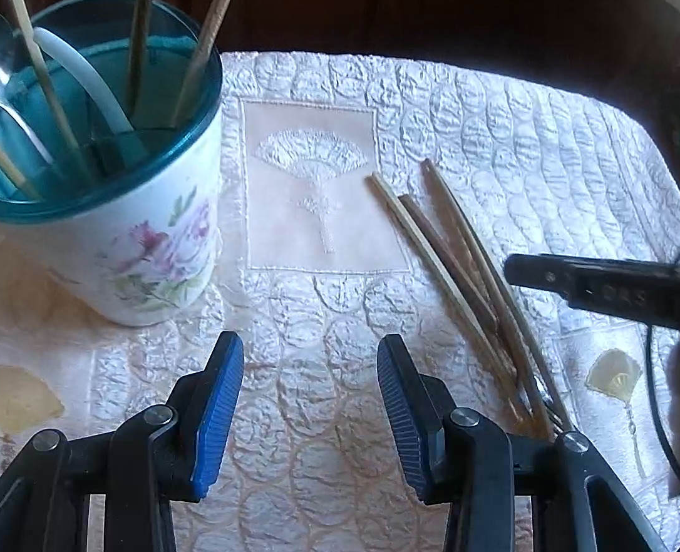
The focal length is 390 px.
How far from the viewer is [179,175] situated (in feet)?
0.394

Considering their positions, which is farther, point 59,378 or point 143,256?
point 59,378

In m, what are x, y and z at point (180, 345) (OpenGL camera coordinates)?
(-0.085, -0.038, -0.192)

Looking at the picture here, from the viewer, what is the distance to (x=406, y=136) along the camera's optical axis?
11.22 inches

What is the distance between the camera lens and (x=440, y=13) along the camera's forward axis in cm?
73.7

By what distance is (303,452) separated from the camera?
0.580ft

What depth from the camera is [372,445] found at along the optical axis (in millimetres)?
184

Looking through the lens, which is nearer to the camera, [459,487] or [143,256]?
[459,487]

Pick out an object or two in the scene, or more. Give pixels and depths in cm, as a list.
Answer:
- quilted cloth (502, 120): 30.2 cm

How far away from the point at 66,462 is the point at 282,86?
268 mm

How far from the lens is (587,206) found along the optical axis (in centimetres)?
31.3

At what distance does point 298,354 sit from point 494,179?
0.718ft

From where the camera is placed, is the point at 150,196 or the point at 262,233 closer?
the point at 150,196

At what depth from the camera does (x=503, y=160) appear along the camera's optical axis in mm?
305

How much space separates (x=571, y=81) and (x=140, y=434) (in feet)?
3.387

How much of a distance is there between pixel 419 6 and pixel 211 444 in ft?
3.056

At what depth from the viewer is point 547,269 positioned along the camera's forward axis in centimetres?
18.2

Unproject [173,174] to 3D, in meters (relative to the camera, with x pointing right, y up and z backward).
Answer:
(-0.055, 0.034, -0.117)
